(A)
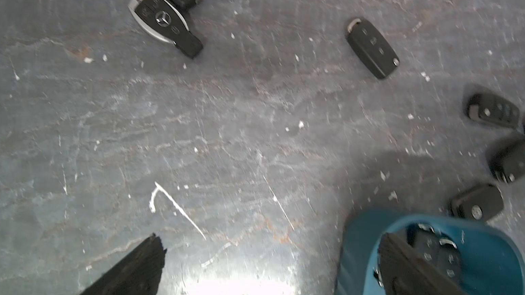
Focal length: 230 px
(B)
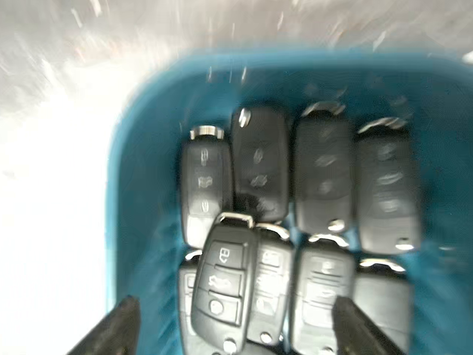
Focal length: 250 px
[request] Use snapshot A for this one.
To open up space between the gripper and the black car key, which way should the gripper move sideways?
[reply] Left.
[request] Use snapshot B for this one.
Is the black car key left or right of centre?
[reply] Right.
